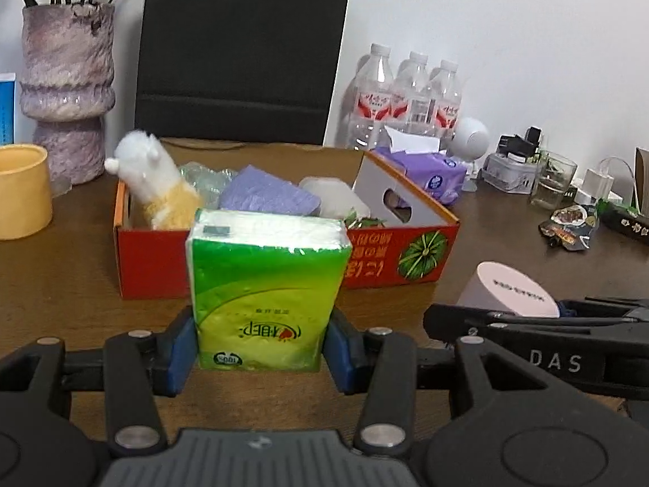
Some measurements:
Compute the depth of the yellow mug @ (5, 183) in camera coordinates. Report lengths in millimetres. Format: JSON -> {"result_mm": 367}
Which of these is closer to the viewer: the purple vase @ (68, 41) or the green tissue pack @ (265, 277)? Format: JSON -> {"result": "green tissue pack"}
What would you say the width of the green tissue pack @ (265, 277) is? Report lengths in millimetres. Format: JSON -> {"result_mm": 45}
Please report the distance between the lens and the red cardboard box @ (405, 252). Report lengths in millimetres. Format: JSON -> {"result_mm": 392}
